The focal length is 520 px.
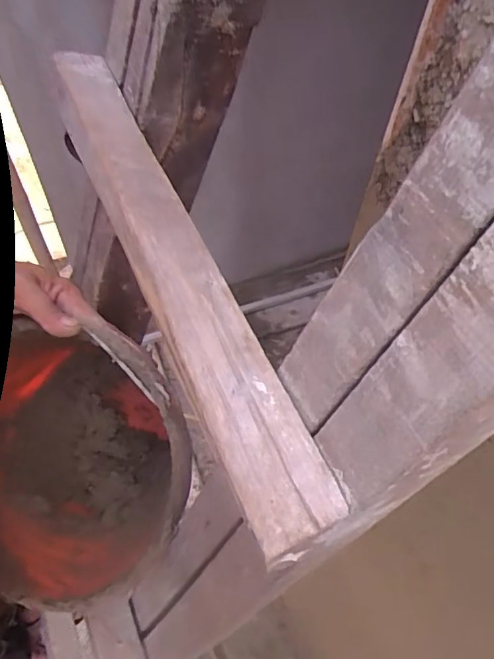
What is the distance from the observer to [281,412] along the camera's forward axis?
255 mm

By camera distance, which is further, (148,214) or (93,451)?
(93,451)

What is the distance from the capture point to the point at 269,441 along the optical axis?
0.819 ft

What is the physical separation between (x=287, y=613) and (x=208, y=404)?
7.068 feet

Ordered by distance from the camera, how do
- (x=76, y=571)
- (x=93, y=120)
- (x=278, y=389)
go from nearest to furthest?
(x=278, y=389), (x=93, y=120), (x=76, y=571)

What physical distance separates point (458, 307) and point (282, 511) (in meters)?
0.124

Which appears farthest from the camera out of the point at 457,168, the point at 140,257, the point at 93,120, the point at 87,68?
the point at 87,68

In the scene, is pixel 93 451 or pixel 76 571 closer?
pixel 76 571

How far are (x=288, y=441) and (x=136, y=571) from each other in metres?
0.260

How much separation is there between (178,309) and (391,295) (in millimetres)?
123

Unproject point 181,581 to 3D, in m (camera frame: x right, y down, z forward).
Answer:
(-0.054, 0.206, 0.424)

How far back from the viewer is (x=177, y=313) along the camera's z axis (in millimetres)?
279

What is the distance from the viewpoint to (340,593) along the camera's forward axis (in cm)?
207.9

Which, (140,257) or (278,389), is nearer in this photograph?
(278,389)

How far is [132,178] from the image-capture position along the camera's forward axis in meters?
0.330

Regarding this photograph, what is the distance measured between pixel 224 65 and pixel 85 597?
43.8 cm

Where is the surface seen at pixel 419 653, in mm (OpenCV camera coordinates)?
(621, 1164, 1858)

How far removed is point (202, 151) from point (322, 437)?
0.276 metres

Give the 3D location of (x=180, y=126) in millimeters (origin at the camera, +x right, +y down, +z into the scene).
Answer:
(-51, -154, 393)

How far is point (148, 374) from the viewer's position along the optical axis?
0.425 metres

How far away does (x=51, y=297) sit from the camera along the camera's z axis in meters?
0.440

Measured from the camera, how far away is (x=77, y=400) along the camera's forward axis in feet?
1.839

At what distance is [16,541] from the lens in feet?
1.601
